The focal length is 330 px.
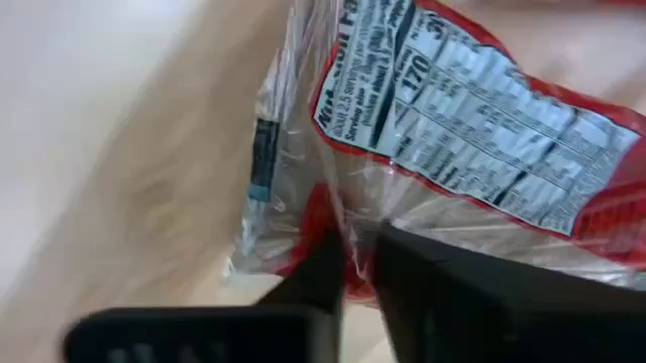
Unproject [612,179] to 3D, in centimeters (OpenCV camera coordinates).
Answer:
(8.7, -0.1, 9.8)

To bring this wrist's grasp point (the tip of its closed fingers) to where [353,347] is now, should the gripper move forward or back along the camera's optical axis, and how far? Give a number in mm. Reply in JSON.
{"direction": "forward", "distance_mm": 38}

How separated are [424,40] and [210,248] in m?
0.089

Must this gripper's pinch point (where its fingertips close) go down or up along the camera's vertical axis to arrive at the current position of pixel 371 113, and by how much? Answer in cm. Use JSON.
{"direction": "up", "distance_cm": 3.7}

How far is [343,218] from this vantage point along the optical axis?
0.093 metres

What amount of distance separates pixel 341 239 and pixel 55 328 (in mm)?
101

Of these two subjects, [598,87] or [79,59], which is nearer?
[79,59]

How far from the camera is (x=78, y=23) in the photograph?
0.075m

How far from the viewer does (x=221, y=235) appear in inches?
4.20

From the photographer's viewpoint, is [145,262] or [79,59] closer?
[79,59]

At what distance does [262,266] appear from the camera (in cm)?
10.1

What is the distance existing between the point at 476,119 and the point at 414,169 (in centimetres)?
2.1

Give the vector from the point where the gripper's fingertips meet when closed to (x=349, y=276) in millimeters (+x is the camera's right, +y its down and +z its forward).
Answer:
(-4, 5, -23)

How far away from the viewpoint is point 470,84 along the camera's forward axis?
83mm

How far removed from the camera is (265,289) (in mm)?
113

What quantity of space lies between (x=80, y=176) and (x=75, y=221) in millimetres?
15

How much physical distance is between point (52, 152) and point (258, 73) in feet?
0.191

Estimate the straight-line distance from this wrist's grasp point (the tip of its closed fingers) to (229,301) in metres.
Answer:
0.051

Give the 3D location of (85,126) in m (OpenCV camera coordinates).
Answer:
(-0.063, -0.015, 0.084)

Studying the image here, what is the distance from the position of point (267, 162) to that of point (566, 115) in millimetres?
84

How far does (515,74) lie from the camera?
8.5cm

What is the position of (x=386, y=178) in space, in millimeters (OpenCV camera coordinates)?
(16, -2, 90)

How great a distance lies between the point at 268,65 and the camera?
85 mm

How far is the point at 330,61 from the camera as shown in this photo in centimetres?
7.9
